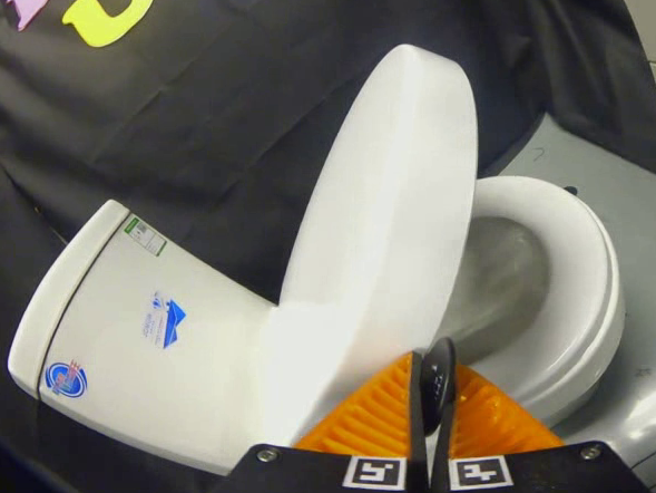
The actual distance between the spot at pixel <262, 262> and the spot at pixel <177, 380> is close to 865 millimeters.
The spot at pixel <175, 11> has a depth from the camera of 779 millimeters.
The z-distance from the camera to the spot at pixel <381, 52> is 923 millimeters.
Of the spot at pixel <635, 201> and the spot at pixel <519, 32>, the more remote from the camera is the spot at pixel <519, 32>.
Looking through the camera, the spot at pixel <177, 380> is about 388 millimeters away.
